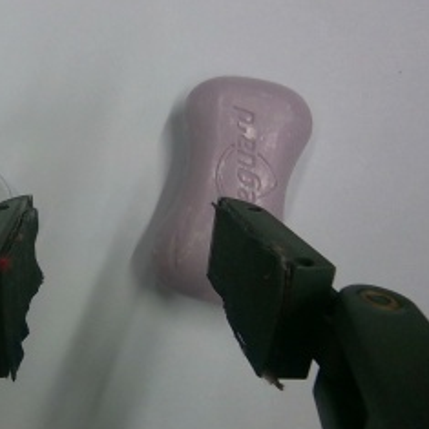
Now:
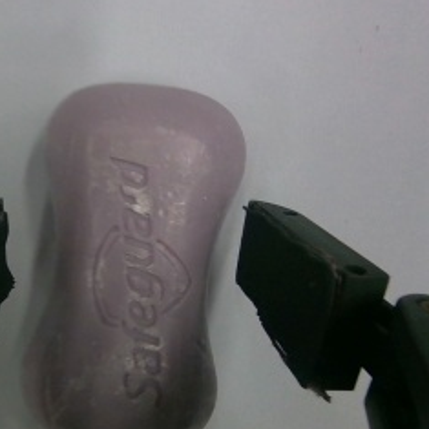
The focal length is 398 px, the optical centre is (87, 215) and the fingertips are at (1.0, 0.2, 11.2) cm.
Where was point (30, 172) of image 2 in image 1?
[165, 131]
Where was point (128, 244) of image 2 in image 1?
[239, 155]
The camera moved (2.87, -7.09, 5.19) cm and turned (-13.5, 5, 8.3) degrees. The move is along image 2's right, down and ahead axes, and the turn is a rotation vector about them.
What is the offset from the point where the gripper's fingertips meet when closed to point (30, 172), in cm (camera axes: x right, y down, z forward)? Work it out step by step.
Same point in image 1: (165, 131)
Lens distortion: small
With the camera's turn undone = (165, 131) rotated by (13.5, -5, -8.3) degrees = (114, 19)
Parallax in y = 19 - 172 = -153 px
Pixels from centre = 19 - 215 = -196 px
Depth = (focal length · move down - pixels from centre · move ahead) / parallax = (398 · (-7.09) - (-196) · 5.19) / (-153) = (-2821.82 - (-1017.24)) / (-153) = -1804.58 / (-153) = 11.8 cm
Right of the camera = (x - centre x) · depth / focal length = (30 - 87) · 11.8 / 398 = -1.7 cm
Down from the camera = (y - centre y) · depth / focal length = (172 - 215) · 11.8 / 398 = -1.3 cm
From the fingertips = (right, down, depth) - fingertips = (-1.7, -1.3, 11.8) - (1.0, 0.2, 11.2) = (-2.7, -1.5, 0.6) cm
Between the fingers? maybe
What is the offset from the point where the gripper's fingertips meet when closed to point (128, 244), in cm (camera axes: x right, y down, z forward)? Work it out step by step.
Same point in image 1: (239, 155)
Lens distortion: small
With the camera's turn undone = (239, 155) rotated by (13.5, -5, -8.3) degrees = (192, 37)
Parallax in y = 37 - 244 = -207 px
Pixels from centre = 37 - 215 = -178 px
Depth = (focal length · move down - pixels from centre · move ahead) / parallax = (398 · (-7.09) - (-178) · 5.19) / (-207) = (-2821.82 - (-923.82)) / (-207) = -1898 / (-207) = 9.2 cm
Right of the camera = (x - centre x) · depth / focal length = (128 - 87) · 9.2 / 398 = 0.9 cm
Down from the camera = (y - centre y) · depth / focal length = (244 - 215) · 9.2 / 398 = 0.7 cm
From the fingertips = (right, down, depth) - fingertips = (0.9, 0.7, 9.2) - (1.0, 0.2, 11.2) = (-0.1, 0.5, -2.0) cm
Between the fingers? yes
